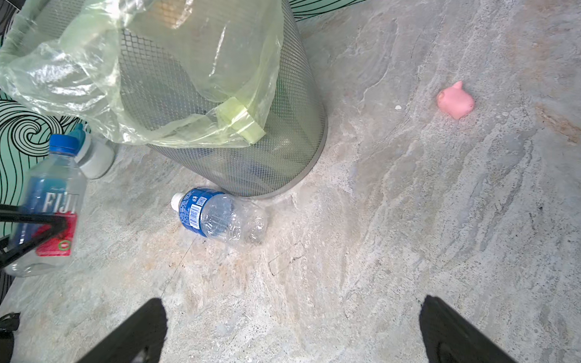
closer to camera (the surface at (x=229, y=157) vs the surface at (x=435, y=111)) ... The surface at (x=229, y=157).
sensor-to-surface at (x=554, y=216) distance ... 25 cm.
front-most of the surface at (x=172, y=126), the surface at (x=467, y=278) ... The surface at (x=172, y=126).
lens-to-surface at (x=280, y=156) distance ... 32 cm.
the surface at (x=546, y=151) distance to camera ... 27 cm.
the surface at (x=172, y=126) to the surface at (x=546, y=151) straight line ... 37 cm.
